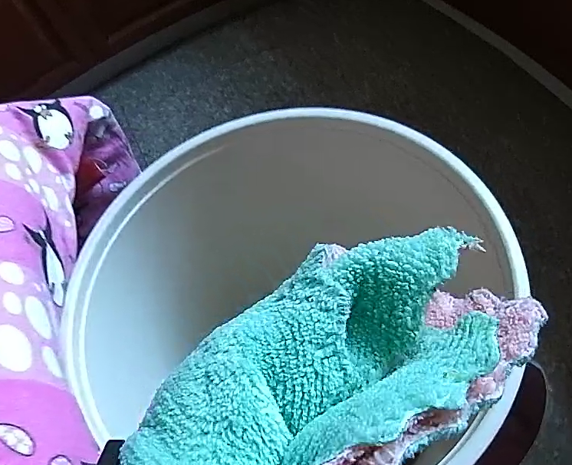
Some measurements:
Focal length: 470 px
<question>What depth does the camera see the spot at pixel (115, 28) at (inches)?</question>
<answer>about 44.5 inches</answer>
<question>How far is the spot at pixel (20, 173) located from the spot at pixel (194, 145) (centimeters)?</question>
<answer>about 11.8 centimeters</answer>
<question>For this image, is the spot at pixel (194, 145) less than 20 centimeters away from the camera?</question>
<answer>no</answer>
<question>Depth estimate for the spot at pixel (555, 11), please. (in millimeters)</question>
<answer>about 735 millimeters</answer>
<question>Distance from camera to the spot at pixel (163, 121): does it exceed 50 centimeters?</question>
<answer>yes</answer>
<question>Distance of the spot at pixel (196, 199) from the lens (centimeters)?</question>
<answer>about 34.2 centimeters</answer>
